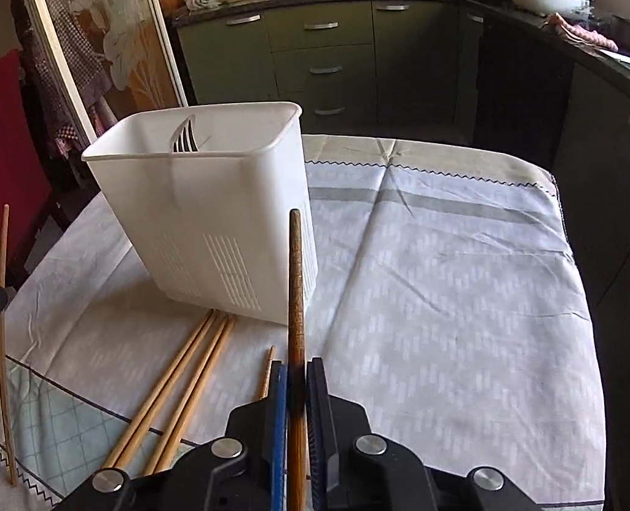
From where this photo was taken, how far away is point <345, 230>?
Options: 36.7cm | 68.9cm | 129.5cm
Answer:
36.7cm
Measure the straight-line distance from point <62, 265> to point <180, 250>.
Options: 2.4cm | 24.3cm | 5.2cm | 11.2cm
Answer:
24.3cm
Find the distance between point <62, 265> and the camera.
Options: 38.2cm | 59.2cm
Answer:
38.2cm
